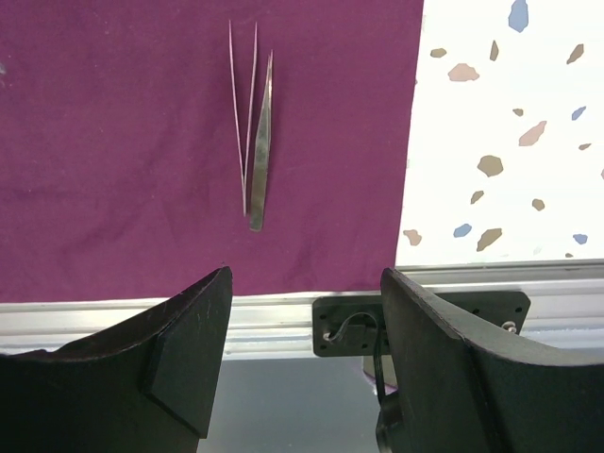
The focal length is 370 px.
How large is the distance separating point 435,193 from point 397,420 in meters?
0.17

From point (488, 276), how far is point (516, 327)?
0.07 meters

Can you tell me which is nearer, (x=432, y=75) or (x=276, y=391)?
(x=432, y=75)

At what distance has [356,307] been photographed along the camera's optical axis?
0.34m

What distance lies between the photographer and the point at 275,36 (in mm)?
225

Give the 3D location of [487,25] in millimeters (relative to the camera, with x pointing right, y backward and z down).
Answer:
(110, -227, -127)

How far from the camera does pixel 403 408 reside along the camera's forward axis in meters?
0.12

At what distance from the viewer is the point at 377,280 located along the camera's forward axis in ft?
1.06

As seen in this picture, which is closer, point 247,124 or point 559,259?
point 247,124

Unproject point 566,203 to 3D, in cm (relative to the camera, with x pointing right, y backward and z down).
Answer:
(20.6, -29.3, -2.3)

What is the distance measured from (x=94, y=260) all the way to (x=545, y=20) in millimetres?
369

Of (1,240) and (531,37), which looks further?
(1,240)

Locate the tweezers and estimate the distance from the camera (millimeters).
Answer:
(257, 179), 270 millimeters

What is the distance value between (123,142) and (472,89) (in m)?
0.24

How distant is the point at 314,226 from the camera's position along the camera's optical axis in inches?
11.69

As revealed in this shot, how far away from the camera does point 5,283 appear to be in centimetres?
31.9

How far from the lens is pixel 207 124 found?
25.1 cm

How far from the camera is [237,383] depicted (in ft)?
1.30
